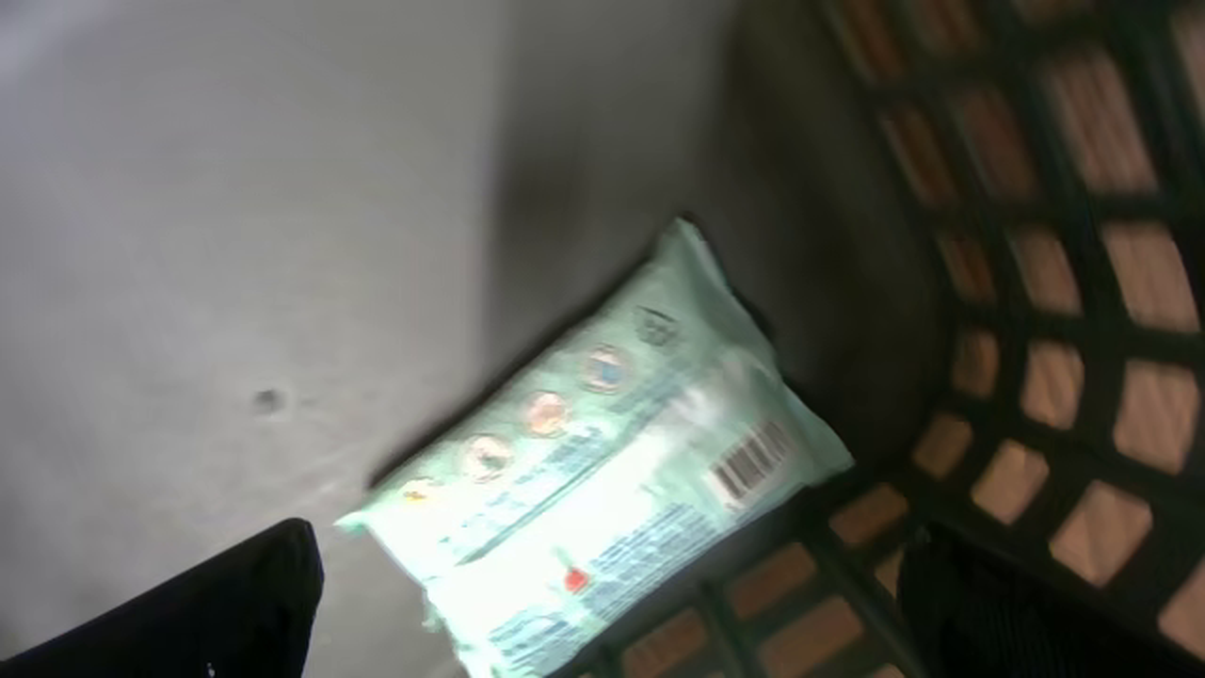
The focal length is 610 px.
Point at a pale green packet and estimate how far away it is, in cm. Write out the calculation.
Pixel: (646, 441)
Opposite edges: (444, 622), (766, 341)
Span in the image = √((766 - 444)² + (622 - 341)²) = 427 px
True span ≈ 11.6 cm
Depth = focal length × true span / span in the image = 610 × 11.6 / 427 = 16.6 cm
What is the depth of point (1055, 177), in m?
0.123
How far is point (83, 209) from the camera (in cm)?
15.2
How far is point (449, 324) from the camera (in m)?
0.169
